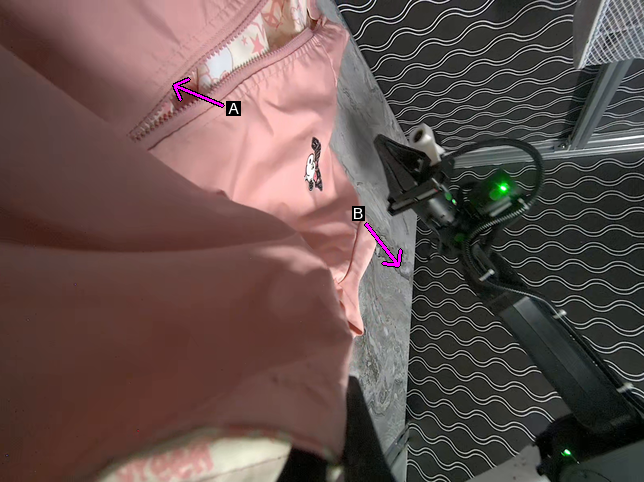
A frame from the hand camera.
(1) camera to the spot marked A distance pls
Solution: Its depth is about 17.2 cm.
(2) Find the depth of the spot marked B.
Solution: About 67.5 cm from the camera.
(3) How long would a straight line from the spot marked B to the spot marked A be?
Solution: I'd say 59.7 cm.
